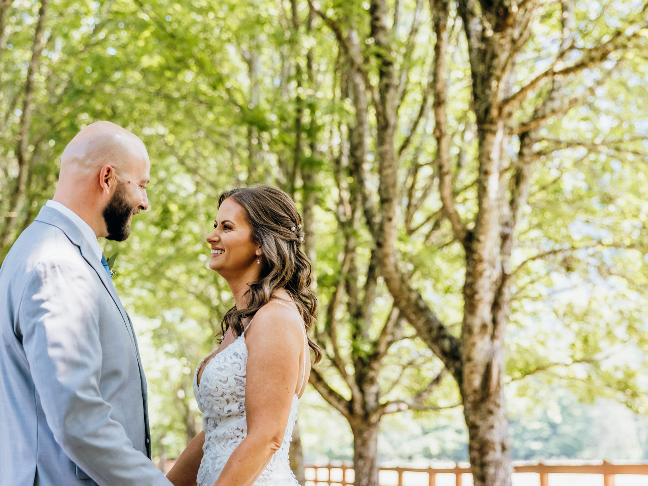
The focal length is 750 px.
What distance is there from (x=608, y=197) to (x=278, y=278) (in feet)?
36.0

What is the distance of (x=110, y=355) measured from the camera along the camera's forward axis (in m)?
2.30

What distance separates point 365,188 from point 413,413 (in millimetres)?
7103

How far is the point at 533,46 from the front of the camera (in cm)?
1238

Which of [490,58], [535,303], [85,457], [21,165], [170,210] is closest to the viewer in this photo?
[85,457]

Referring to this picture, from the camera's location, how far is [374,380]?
12.1m

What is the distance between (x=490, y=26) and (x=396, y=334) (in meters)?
6.14

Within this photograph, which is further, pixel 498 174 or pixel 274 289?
pixel 498 174

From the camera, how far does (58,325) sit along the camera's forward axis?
2092mm

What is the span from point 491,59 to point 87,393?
6.35 metres

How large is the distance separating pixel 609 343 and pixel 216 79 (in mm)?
8287

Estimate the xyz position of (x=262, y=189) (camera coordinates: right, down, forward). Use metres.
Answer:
(-0.26, -0.23, 3.15)

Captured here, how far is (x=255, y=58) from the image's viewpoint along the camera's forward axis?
13.0m

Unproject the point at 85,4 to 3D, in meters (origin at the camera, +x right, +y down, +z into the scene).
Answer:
(-4.18, -4.19, 12.89)

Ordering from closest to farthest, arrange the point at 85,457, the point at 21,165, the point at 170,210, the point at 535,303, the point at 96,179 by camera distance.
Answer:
the point at 85,457 → the point at 96,179 → the point at 21,165 → the point at 170,210 → the point at 535,303

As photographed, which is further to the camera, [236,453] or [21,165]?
[21,165]

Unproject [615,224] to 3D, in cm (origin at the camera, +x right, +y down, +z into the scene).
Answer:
(473, -30, 1259)

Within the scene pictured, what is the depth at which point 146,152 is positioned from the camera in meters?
2.54

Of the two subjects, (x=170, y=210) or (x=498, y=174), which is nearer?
(x=498, y=174)

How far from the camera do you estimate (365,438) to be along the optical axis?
12395 mm

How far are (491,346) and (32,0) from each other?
986cm

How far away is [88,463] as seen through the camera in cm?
208

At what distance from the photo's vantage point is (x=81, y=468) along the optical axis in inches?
84.2
